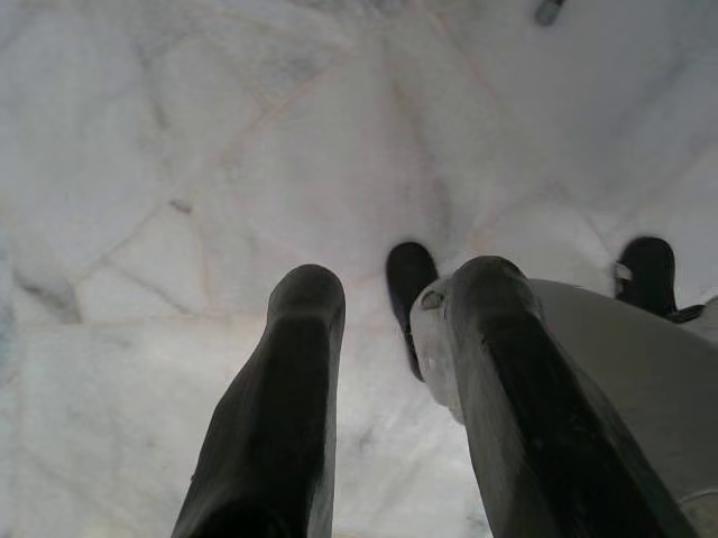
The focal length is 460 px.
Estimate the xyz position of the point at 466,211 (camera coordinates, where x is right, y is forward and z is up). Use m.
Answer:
(0.132, 0.590, 0.073)

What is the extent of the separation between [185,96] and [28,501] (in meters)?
0.623

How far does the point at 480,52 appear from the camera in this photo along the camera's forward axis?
1.887 ft

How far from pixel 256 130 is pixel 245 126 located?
0.016 metres

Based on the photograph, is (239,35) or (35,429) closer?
(239,35)

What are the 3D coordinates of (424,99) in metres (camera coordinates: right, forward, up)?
(0.078, 0.580, 0.213)

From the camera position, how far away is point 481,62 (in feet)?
1.889

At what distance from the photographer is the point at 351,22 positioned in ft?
1.890

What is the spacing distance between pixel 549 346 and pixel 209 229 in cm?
58.9

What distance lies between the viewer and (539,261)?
0.594m

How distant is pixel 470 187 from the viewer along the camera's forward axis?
0.587 m

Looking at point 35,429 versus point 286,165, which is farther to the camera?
point 35,429

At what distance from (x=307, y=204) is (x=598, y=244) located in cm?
37.8

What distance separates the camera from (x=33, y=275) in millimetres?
630

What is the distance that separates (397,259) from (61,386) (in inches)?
19.90

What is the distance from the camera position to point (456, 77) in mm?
577

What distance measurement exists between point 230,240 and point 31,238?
0.277 metres

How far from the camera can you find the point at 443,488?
63.2 centimetres

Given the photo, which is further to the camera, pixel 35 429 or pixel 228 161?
pixel 35 429

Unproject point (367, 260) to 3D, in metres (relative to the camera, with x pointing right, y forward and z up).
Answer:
(0.006, 0.600, 0.010)

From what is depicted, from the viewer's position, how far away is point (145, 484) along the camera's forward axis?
2.153 ft
